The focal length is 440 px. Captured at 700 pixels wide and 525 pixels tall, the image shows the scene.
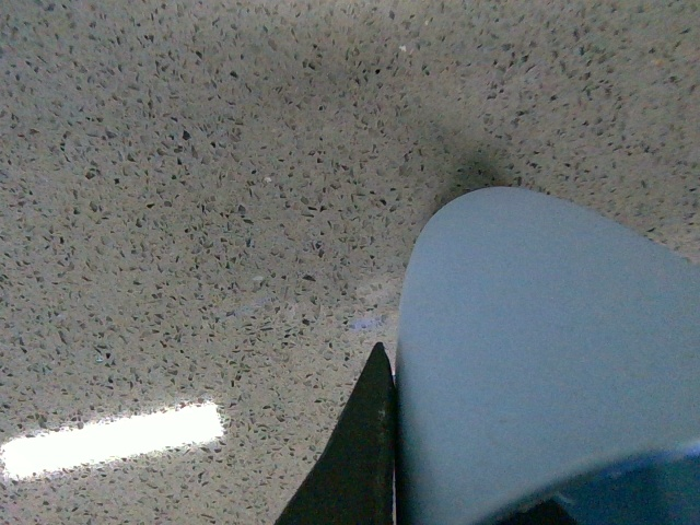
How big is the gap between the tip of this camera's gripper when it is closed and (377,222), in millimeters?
65

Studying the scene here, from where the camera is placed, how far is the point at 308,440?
0.561ft

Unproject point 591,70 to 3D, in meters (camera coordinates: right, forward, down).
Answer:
(0.083, 0.148, -0.068)

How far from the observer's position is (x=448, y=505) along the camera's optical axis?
6.0cm

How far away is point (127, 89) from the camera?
14.2 centimetres

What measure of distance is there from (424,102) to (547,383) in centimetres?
11.3

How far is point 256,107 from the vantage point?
0.477 ft

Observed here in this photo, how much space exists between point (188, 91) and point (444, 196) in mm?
93

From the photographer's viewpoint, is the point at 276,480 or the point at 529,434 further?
the point at 276,480

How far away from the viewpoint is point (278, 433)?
170 mm

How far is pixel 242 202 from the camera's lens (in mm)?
151

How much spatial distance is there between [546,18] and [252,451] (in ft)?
0.62

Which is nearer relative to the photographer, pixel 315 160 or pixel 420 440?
pixel 420 440

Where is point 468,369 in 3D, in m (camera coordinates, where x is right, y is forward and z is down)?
(0.019, 0.069, 0.016)

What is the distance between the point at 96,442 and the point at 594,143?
215 mm

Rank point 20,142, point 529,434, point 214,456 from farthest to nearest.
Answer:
1. point 214,456
2. point 20,142
3. point 529,434

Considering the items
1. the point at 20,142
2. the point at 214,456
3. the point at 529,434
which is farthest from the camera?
the point at 214,456

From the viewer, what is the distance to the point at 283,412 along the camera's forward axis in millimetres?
168

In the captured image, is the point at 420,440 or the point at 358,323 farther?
the point at 358,323

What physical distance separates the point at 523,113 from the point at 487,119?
1.3 cm

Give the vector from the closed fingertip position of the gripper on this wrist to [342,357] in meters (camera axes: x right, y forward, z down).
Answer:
(-0.011, 0.063, 0.012)

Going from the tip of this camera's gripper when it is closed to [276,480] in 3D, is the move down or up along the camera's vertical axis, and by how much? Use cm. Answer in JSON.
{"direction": "down", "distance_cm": 6.3}

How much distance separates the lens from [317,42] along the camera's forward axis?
0.467 feet

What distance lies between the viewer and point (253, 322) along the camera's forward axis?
160 mm

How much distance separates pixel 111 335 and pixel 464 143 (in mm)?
144

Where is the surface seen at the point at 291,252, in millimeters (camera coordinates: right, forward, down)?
(-21, 155, -6)

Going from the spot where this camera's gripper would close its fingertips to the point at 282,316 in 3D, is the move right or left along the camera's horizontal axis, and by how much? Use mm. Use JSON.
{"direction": "left", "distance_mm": 33}
